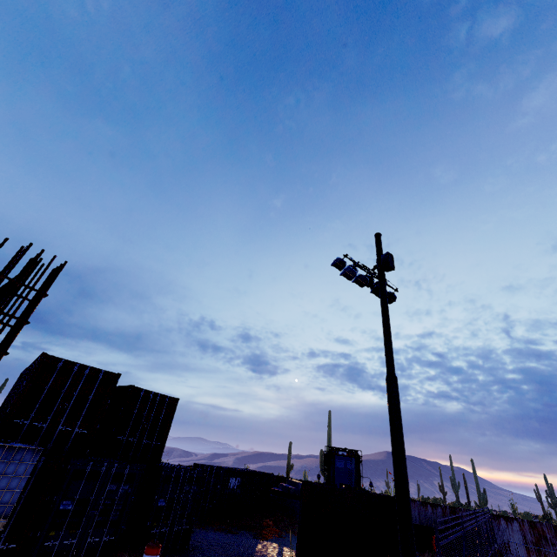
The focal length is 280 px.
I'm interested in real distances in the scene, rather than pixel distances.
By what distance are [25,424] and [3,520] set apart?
2.98 m

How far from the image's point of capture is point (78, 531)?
26.0 feet

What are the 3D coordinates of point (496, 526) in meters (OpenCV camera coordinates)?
(13.20, 14.99, 16.86)

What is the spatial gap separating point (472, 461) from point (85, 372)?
49603 millimetres

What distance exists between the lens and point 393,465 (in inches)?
277

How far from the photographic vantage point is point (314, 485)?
33.4 ft

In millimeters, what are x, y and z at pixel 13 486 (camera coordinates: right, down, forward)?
(-5553, 4368, 5836)

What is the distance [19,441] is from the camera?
25.5ft

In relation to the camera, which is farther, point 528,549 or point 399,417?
point 528,549

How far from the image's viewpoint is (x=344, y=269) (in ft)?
32.9

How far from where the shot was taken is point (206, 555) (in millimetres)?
10570

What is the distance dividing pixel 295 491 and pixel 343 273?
19.1 meters

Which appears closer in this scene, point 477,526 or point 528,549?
point 477,526

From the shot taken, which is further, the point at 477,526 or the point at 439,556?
the point at 477,526

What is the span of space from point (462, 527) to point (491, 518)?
12.0 meters

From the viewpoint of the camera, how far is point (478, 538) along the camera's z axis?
33.3 feet

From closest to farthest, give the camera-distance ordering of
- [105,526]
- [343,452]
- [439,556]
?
[439,556] → [105,526] → [343,452]

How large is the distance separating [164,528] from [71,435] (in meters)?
5.07

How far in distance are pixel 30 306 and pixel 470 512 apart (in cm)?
1478

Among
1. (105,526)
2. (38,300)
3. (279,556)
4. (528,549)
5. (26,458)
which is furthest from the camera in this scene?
(528,549)

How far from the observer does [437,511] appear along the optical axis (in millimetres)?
18609

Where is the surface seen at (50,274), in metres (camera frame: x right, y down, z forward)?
(-4.28, -0.07, 5.22)

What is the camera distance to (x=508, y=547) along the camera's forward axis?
15.0 m
